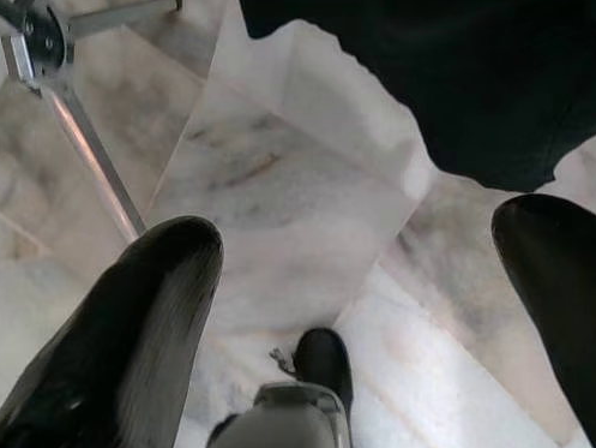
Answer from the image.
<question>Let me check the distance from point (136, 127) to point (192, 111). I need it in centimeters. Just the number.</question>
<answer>8.8</answer>
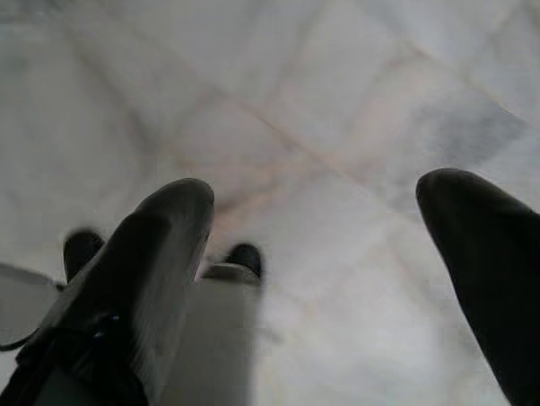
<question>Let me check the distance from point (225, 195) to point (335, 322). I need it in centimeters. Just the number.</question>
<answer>30.2</answer>
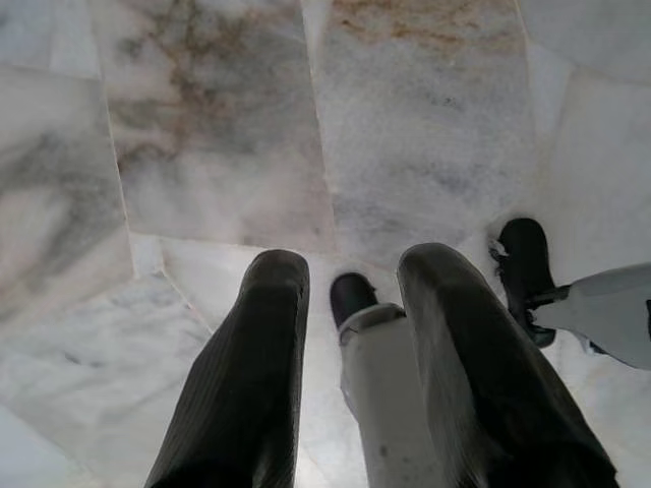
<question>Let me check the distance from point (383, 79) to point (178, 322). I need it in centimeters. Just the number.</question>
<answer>48.3</answer>
